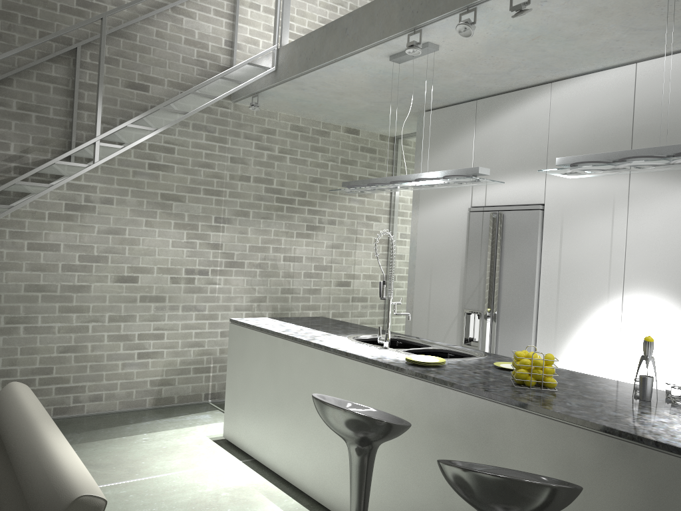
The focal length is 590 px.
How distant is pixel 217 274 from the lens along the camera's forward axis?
5.86m

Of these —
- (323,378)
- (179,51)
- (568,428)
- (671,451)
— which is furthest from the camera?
(179,51)

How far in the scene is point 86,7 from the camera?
16.6ft

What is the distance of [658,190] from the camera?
12.8 ft

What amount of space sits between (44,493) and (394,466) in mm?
1677

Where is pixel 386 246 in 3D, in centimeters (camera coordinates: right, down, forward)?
(55, -11, 711)

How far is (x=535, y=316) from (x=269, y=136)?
3.22 meters

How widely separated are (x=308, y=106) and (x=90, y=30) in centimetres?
206

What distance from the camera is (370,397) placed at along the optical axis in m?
3.25

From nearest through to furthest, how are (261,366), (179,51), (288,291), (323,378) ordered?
(323,378)
(261,366)
(179,51)
(288,291)

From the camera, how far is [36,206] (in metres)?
4.90

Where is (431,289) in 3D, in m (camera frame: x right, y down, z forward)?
(0.86, 0.32, 5.59)

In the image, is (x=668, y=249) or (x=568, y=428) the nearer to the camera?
(x=568, y=428)

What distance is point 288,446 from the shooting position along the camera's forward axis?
394 cm

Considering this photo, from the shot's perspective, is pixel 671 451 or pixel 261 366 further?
pixel 261 366

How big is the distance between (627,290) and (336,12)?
437cm

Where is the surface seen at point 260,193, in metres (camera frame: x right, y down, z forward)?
(-0.83, -0.64, 6.11)

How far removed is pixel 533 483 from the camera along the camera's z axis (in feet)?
5.59

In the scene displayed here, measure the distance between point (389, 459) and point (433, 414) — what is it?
439 millimetres

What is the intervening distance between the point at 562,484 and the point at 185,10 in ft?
17.2

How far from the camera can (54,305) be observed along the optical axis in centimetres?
501

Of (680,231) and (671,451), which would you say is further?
(680,231)

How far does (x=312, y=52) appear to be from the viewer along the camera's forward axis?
15.3 ft
